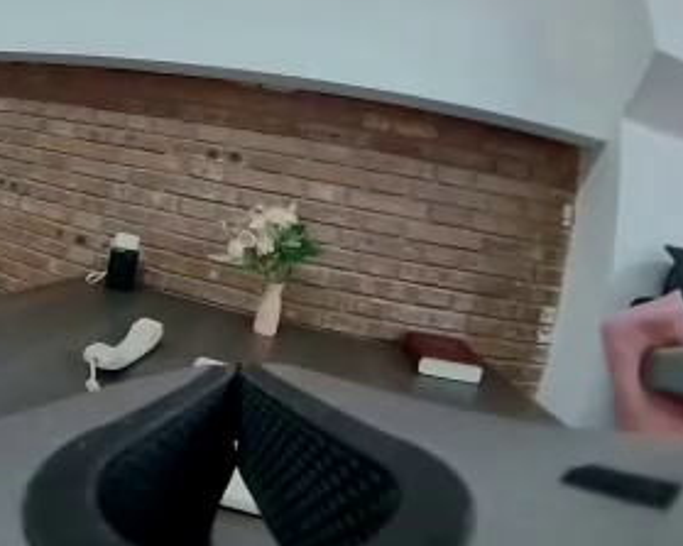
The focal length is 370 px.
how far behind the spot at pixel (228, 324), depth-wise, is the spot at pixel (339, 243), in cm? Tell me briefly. 14.4 cm farther.
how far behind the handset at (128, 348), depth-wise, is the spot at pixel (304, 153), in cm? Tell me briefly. 44.9 cm farther.
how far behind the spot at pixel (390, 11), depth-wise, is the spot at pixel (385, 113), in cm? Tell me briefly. 17.2 cm farther.
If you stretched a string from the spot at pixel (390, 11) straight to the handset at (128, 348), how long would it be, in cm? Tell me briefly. approx 102.9 cm
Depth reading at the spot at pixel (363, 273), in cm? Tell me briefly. Maybe 108.9 cm.
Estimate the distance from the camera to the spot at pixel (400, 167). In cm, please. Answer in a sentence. The spot at pixel (400, 167) sits about 106.1 cm away.
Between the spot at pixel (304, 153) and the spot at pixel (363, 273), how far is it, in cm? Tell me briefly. 38.2 cm or so.
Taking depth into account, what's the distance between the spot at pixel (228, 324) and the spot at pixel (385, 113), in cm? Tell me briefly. roughly 73.6 cm
